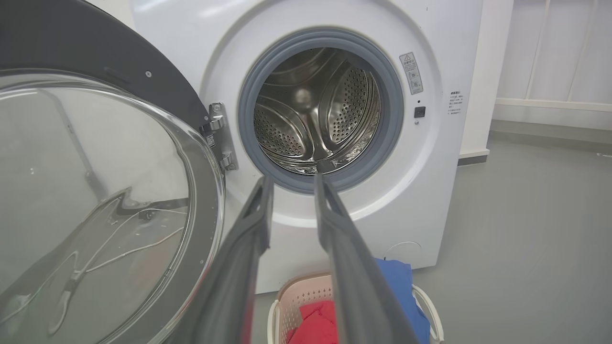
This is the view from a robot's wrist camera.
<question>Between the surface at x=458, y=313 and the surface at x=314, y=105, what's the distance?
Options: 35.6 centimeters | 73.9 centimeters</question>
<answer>73.9 centimeters</answer>
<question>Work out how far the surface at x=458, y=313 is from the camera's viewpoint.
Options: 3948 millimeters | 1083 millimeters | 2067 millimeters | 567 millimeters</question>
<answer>567 millimeters</answer>
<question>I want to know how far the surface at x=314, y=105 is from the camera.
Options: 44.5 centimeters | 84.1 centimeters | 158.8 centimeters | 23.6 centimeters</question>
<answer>84.1 centimeters</answer>
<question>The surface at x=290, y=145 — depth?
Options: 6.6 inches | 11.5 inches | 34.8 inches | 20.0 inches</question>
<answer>34.8 inches</answer>
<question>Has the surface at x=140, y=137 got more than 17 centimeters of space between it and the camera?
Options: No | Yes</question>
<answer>Yes</answer>
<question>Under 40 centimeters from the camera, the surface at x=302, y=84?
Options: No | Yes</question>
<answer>No</answer>
